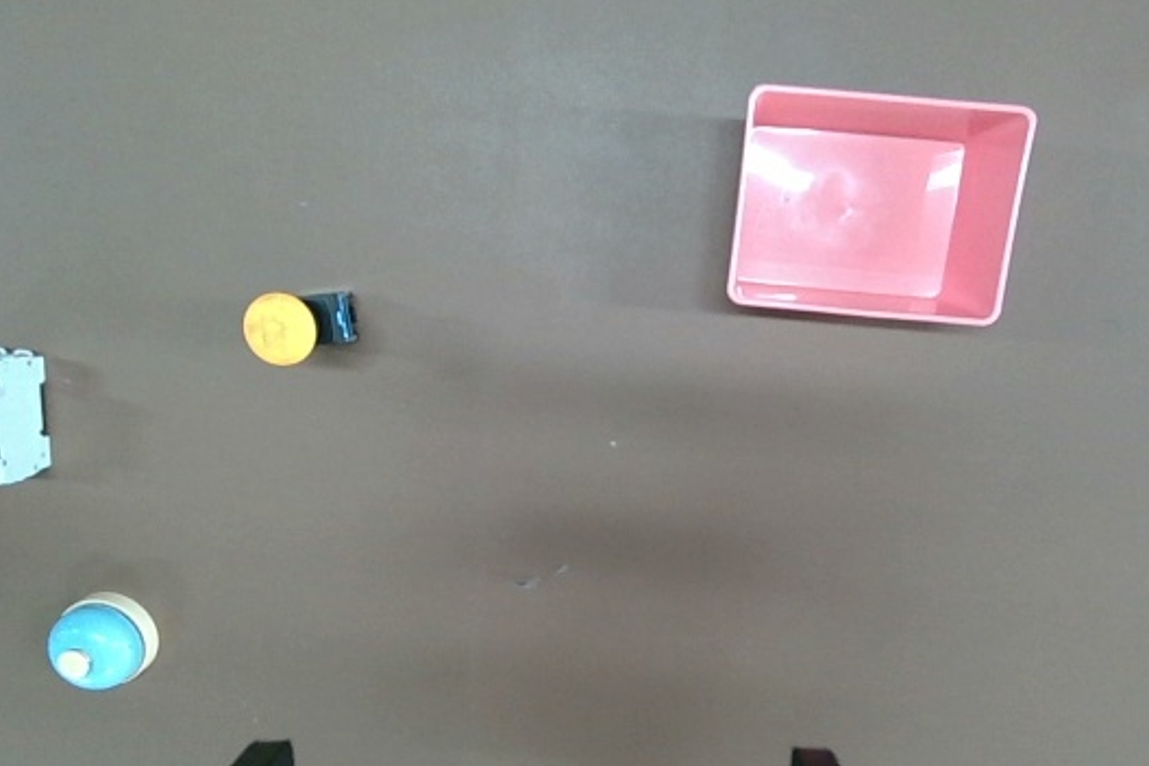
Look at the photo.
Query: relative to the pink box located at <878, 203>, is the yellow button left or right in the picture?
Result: Left.
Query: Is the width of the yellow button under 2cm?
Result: Nope.
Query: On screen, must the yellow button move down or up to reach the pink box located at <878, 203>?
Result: Up.
